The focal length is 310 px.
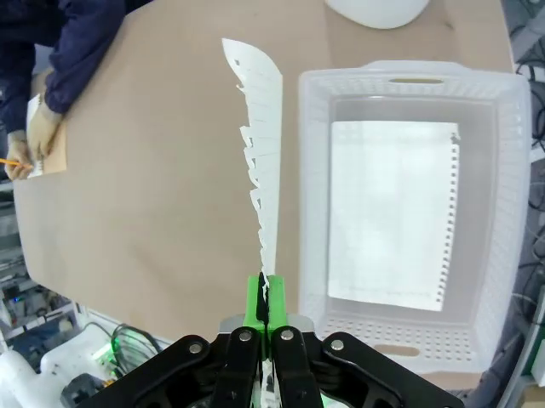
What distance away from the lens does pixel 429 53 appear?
0.274 m

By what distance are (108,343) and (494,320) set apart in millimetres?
999

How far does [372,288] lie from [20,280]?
8.671ft

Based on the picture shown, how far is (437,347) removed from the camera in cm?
28.6

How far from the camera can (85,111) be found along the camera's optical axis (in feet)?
1.668

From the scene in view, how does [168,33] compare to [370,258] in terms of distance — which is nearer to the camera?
[370,258]

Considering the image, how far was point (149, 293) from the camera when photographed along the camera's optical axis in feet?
1.675

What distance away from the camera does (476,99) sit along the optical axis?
0.260m

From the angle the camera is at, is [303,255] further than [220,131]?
No

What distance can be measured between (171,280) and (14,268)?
8.024 feet

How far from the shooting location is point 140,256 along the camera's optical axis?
500 mm

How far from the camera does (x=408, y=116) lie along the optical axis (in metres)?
0.298

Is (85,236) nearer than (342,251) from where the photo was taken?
No

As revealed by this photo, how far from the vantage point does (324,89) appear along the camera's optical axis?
0.289m

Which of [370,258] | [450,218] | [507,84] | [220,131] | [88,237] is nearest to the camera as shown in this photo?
[507,84]

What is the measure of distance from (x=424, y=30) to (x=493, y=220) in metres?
0.221

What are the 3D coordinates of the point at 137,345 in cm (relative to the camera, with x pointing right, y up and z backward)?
(-40.1, -39.5, -79.7)

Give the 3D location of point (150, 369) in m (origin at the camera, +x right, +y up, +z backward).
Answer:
(-0.037, -0.047, -0.080)

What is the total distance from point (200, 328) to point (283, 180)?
0.931 ft

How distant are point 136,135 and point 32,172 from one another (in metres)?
0.461

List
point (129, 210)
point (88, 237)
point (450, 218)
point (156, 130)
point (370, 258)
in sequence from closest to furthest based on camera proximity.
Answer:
point (450, 218), point (370, 258), point (156, 130), point (129, 210), point (88, 237)

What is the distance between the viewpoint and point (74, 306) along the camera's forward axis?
2.226 metres

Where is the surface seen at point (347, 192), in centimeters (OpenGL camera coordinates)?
(8.3, 2.2, -33.8)
